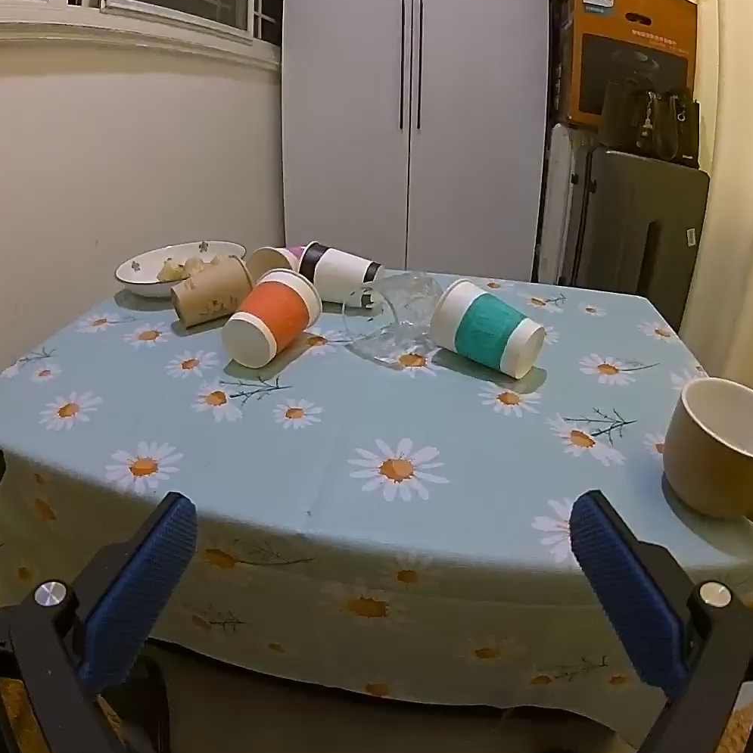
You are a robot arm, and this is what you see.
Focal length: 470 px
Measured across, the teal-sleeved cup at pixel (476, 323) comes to 2.4 inches.
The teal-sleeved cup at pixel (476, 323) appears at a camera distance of 16.1 inches.
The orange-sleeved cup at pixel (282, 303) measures 2.4 inches across.
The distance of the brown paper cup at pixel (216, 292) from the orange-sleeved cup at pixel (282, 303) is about 4.6 inches.
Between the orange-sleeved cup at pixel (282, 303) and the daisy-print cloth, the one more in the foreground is the daisy-print cloth.
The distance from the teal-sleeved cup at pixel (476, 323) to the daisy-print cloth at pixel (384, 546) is 8.9 inches.
